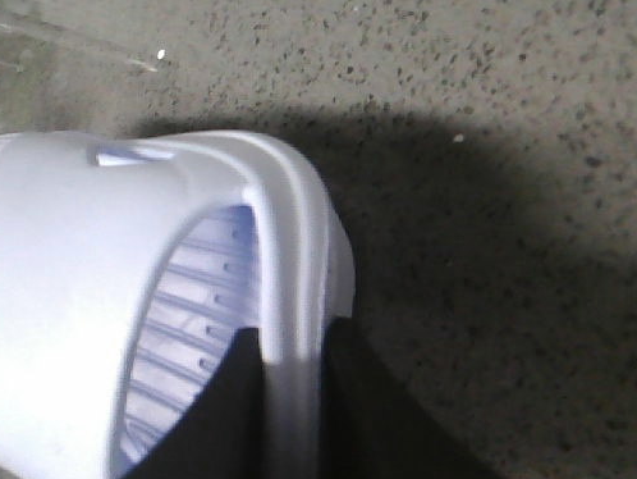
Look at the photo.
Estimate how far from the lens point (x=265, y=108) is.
Roughly 24.5 centimeters
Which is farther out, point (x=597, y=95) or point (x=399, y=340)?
Point (x=399, y=340)
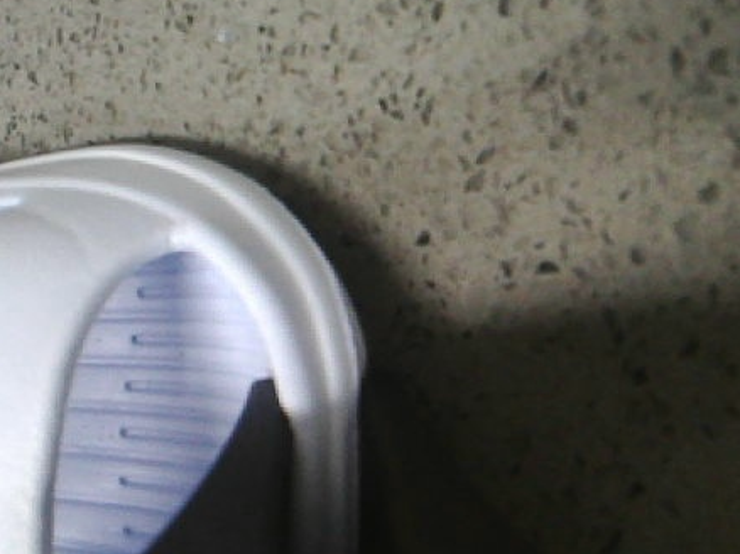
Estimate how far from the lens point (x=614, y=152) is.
Roughly 10.9 centimeters
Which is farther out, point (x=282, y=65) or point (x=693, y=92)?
Point (x=282, y=65)
